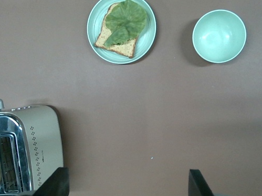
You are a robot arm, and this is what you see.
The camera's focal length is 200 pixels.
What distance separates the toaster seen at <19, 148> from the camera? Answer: 485 mm
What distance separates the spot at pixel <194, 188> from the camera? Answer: 128 mm
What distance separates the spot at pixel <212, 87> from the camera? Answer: 575 mm
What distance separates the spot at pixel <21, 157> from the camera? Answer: 487 mm
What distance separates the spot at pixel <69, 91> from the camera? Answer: 642 mm
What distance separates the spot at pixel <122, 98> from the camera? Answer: 617 mm
